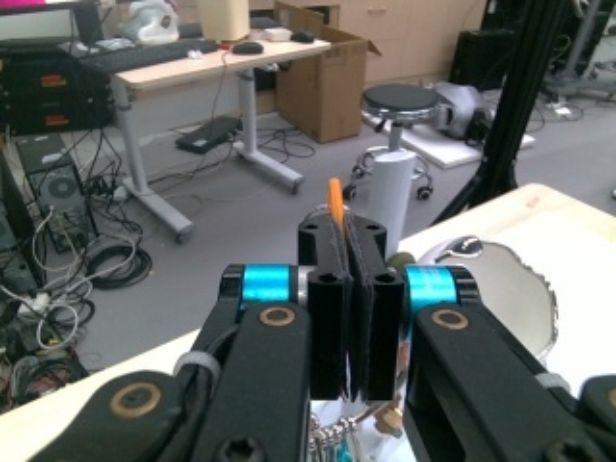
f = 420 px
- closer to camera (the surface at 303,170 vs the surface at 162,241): The surface at 162,241.
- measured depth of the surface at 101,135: 2.36 m.
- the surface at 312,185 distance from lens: 1.99 m.
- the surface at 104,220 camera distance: 1.68 m.
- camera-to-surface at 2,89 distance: 2.13 m.
